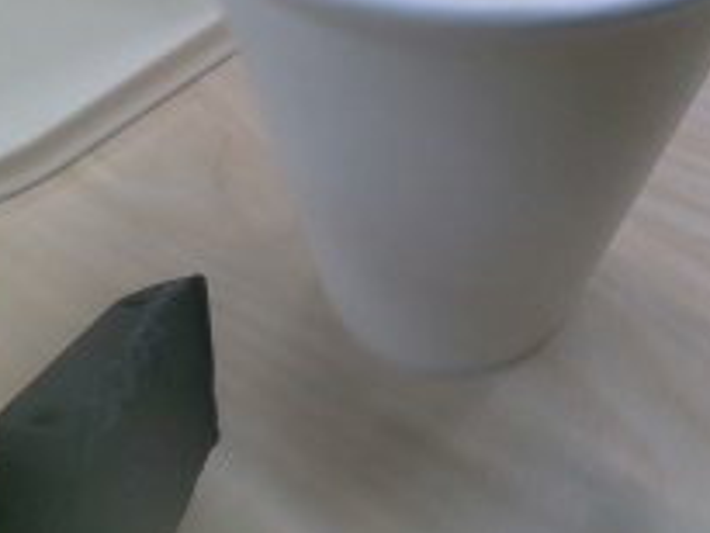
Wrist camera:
depth of point (420, 295) (m) = 0.122
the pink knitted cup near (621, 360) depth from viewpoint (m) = Not in frame
